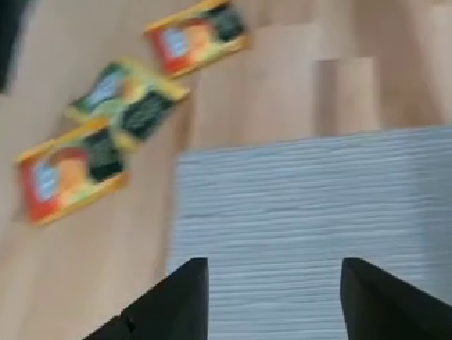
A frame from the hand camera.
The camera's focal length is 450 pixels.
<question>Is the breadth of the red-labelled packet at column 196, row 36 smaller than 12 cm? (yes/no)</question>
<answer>Yes</answer>
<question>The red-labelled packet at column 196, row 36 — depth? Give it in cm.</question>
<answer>37.0</answer>
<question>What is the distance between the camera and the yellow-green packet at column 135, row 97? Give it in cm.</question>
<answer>35.0</answer>
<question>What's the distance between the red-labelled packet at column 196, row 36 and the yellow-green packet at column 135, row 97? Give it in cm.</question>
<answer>7.4</answer>
